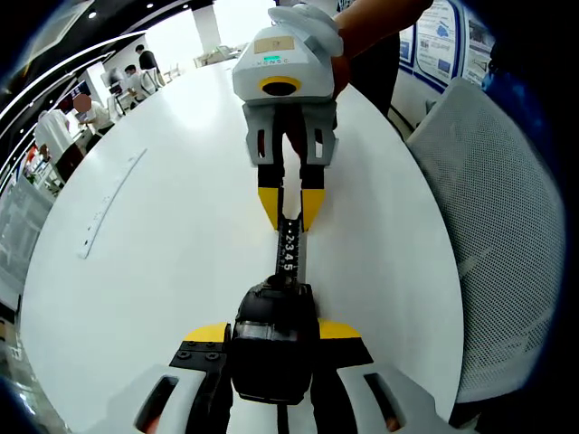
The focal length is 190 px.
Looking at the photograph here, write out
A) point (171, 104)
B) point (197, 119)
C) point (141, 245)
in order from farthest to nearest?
point (171, 104) > point (197, 119) > point (141, 245)

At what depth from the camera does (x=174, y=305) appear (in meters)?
0.169

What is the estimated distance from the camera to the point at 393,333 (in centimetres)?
13.5

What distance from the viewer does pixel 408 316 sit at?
5.52 inches

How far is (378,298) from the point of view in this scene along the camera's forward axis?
155 millimetres

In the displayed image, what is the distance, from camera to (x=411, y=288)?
6.04 inches

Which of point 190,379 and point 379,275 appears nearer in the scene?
point 190,379

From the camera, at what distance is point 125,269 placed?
19.5cm

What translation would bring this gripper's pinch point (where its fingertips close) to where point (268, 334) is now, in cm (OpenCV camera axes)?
(-0.8, -1.0, -3.7)

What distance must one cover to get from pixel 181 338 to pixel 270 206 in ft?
0.534

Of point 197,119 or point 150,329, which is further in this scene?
point 197,119

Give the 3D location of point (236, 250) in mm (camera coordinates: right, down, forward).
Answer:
(-43, 22, 197)

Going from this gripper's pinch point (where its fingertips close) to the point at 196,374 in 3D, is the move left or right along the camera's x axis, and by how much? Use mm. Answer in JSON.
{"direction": "left", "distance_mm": 34}

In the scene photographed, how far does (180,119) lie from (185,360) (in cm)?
55.5

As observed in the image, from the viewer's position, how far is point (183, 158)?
302mm

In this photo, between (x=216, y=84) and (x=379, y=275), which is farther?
(x=216, y=84)

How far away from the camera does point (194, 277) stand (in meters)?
0.185

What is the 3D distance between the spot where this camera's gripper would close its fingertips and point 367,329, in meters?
0.088

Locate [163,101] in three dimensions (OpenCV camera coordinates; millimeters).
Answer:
(-518, -576, 613)

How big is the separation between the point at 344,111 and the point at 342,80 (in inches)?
9.99

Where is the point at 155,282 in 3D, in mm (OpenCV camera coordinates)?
(-142, 62, 184)

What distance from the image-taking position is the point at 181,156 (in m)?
0.307

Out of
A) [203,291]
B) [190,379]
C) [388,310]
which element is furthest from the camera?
[203,291]

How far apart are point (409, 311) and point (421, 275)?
4.3cm

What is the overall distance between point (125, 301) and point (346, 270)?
0.262 metres

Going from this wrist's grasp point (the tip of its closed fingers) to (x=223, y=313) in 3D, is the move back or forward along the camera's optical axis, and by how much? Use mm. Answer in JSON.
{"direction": "forward", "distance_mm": 47}

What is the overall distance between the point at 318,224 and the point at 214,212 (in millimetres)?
125
